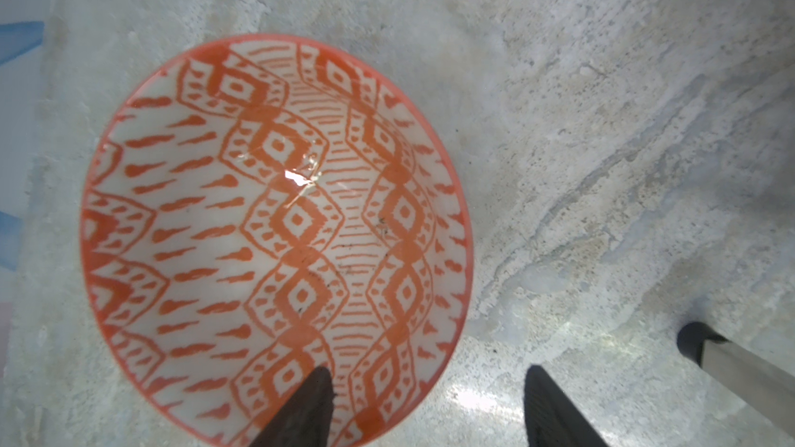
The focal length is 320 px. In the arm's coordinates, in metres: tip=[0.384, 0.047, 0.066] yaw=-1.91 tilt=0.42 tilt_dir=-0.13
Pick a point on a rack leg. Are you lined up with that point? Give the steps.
Rack leg: pixel (768, 381)
Going straight down, the gripper lands at: (425, 384)
Error right in the image ≈ 0.110 m
Error up in the image ≈ -0.006 m
Image right, in the arm's axes = (cos(yaw), sin(yaw)) = (cos(-1.91), sin(-1.91)) = (-0.333, -0.943)
Image up, in the arm's axes = (-sin(yaw), cos(yaw)) = (0.943, -0.333)
Move = error right × image right + error up × image up = 0.110 × (-0.333, -0.943) + (-0.006) × (0.943, -0.333) = (-0.042, -0.102) m
Goal = tip + move = (0.384, 0.047) + (-0.042, -0.102) = (0.342, -0.055) m
Length of the move = √((-0.042)² + (-0.102)²) = 0.110 m
Lined up (within 0.02 m)? 0.110 ≥ 0.02, so no
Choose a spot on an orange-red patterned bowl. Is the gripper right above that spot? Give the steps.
Orange-red patterned bowl: pixel (276, 224)
Going straight down, the gripper lands at: (425, 384)
Error right in the image ≈ -0.069 m
Error up in the image ≈ 0.038 m
Image right, in the arm's axes = (cos(yaw), sin(yaw)) = (cos(-1.91), sin(-1.91)) = (-0.333, -0.943)
Image up, in the arm's axes = (-sin(yaw), cos(yaw)) = (0.943, -0.333)
Move = error right × image right + error up × image up = -0.069 × (-0.333, -0.943) + 0.038 × (0.943, -0.333) = (0.059, 0.052) m
Goal = tip + move = (0.384, 0.047) + (0.059, 0.052) = (0.443, 0.099) m
Length of the move = √(0.059² + 0.052²) = 0.079 m
Lined up (within 0.02 m)? 0.079 ≥ 0.02, so no
